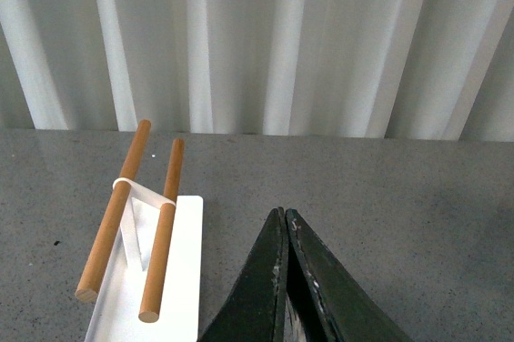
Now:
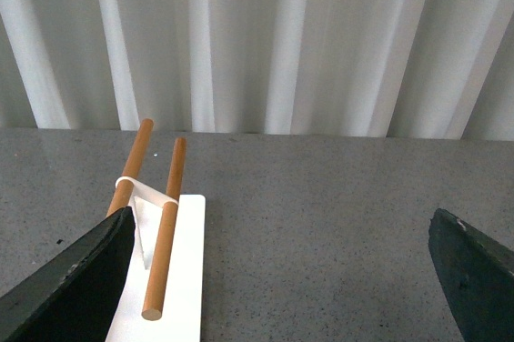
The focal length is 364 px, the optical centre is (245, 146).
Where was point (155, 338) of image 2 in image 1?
[152, 340]
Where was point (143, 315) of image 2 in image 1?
[140, 317]
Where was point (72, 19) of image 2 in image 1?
[69, 20]
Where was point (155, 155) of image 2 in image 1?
[152, 156]
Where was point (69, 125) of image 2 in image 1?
[67, 126]
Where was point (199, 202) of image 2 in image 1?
[197, 203]
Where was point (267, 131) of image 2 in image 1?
[265, 132]
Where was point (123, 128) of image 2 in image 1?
[121, 129]
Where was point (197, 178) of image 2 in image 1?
[195, 179]
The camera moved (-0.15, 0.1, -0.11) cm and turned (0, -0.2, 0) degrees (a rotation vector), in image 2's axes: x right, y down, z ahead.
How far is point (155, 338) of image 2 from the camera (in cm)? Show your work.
Match in image 1: (152, 340)
Lens distortion: small
Without the rotation = (152, 340) rotated by (0, 0.2, 0) degrees = (153, 340)
Parallax in x = 153 − 155 = -2 px, too small to triangulate
Depth by eye ≈ 34.6 cm
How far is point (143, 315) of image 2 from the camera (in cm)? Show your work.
Match in image 1: (140, 317)
Lens distortion: small
Without the rotation = (140, 317) rotated by (0, 0.2, 0) degrees = (141, 317)
Parallax in x = 141 − 143 = -2 px, too small to triangulate
Depth by eye ≈ 25.7 cm
